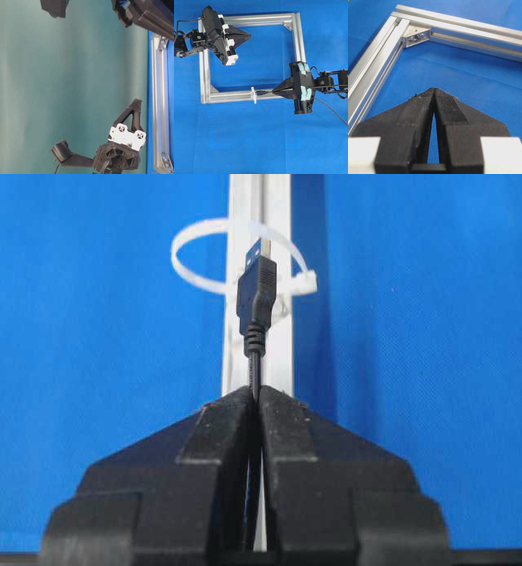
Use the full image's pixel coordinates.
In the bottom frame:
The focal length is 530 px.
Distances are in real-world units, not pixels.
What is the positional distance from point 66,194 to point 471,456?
0.240 meters

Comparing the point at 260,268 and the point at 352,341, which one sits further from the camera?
the point at 352,341

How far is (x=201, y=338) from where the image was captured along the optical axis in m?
0.251

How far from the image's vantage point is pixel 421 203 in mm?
290

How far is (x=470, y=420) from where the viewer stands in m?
0.242

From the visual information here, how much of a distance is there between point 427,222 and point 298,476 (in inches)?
9.30

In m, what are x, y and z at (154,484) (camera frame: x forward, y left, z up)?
(0.085, 0.017, -0.017)

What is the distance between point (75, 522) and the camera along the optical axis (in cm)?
7.8

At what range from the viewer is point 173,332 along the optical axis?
0.826ft

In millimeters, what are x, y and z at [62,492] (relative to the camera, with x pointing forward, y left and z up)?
(219, 80, -48)

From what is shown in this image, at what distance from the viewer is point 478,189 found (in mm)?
296

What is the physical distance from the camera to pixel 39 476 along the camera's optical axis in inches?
8.71

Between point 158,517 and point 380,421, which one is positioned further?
point 380,421

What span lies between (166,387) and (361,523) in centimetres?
17.3

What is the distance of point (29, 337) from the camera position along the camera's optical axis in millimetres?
246

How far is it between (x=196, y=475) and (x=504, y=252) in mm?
251

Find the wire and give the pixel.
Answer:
[254, 348]

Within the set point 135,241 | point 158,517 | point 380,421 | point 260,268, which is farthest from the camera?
point 135,241
